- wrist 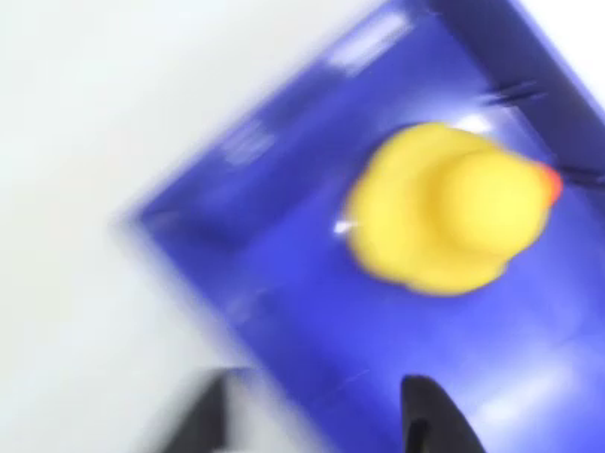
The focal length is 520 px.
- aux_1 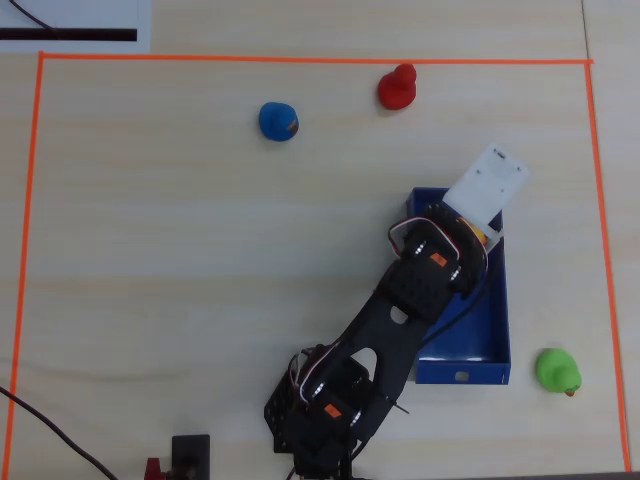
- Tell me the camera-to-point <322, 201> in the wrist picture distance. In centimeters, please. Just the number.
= 20
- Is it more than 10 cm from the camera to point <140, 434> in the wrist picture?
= yes
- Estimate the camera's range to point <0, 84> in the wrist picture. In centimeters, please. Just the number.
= 21
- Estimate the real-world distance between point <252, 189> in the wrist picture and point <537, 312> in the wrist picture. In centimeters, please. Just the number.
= 12
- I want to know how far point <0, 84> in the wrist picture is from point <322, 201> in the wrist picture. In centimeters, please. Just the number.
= 14
